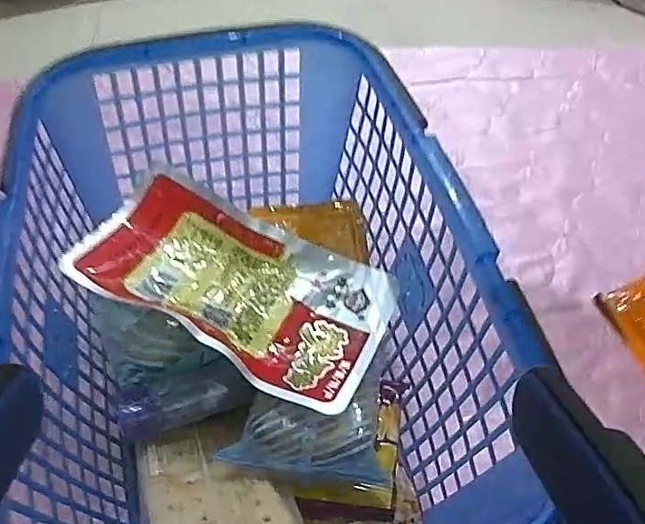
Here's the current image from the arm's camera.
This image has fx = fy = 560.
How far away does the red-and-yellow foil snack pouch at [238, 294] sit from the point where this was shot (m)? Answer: 0.241 m
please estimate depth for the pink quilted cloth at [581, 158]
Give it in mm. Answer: 403 mm
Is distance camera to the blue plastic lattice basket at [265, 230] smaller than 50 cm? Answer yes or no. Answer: Yes
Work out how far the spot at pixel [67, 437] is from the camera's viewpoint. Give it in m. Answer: 0.193 m
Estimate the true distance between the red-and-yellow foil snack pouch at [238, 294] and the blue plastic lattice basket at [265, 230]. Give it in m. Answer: 0.035 m
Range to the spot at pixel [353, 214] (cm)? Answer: 28.6 cm
